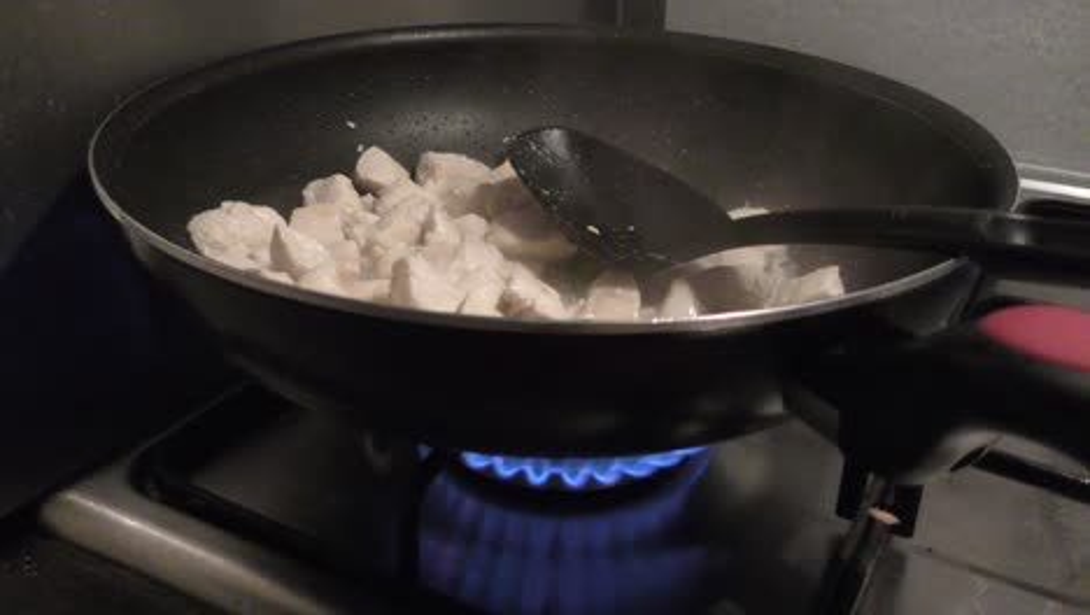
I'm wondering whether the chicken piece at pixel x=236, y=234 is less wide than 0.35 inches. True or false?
false
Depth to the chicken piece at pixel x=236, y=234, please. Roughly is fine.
19 inches
